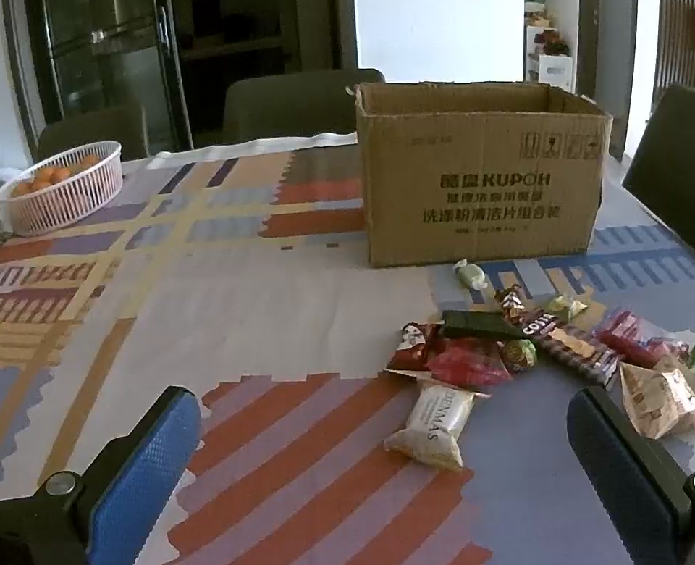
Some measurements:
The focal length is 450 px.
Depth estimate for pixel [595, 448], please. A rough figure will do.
9 centimetres

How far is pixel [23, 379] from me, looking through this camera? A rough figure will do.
33 centimetres

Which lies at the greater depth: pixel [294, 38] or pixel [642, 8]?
Pixel [642, 8]

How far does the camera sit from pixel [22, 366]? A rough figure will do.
35 centimetres

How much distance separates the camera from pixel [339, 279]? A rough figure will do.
42 centimetres

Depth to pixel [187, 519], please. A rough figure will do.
23 centimetres

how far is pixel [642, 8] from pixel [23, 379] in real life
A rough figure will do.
312 centimetres

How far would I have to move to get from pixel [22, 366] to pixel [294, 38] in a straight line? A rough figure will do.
164 centimetres

